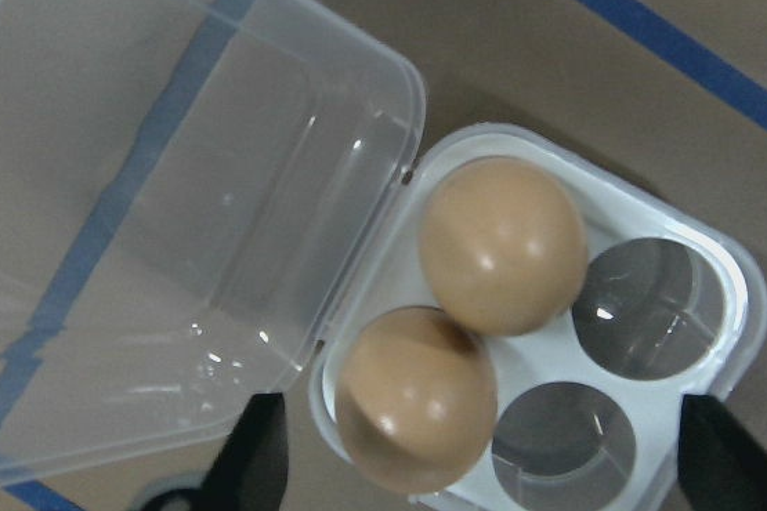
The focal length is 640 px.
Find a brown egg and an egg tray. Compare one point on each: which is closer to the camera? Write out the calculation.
Brown egg: pixel (418, 383), depth ≈ 15.5 cm
Egg tray: pixel (605, 486), depth ≈ 19.0 cm
Depths: 15.5 < 19.0
Closer to the camera: brown egg
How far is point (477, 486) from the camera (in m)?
0.19
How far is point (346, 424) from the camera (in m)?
0.16
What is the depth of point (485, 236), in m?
0.15
